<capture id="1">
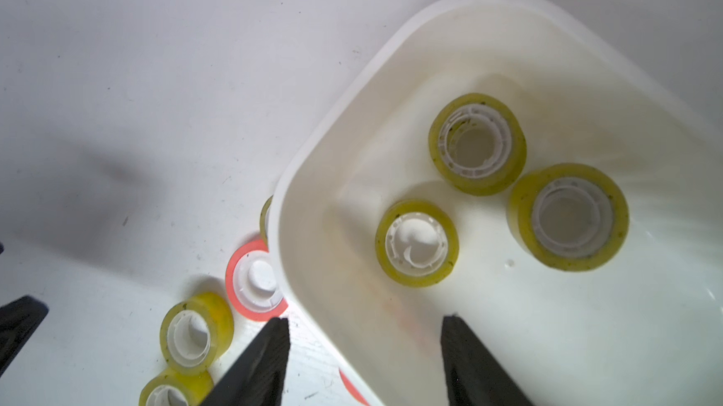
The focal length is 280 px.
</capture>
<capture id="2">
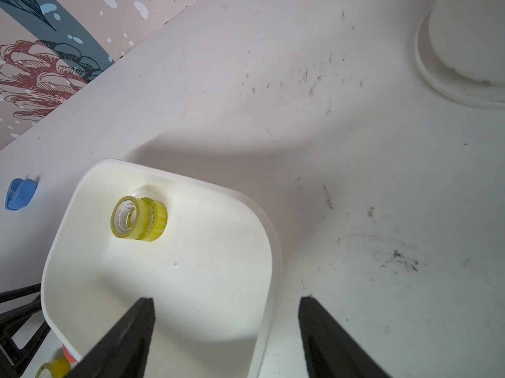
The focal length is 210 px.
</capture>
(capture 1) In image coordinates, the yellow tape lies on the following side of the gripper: left.
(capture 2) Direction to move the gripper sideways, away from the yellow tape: right.
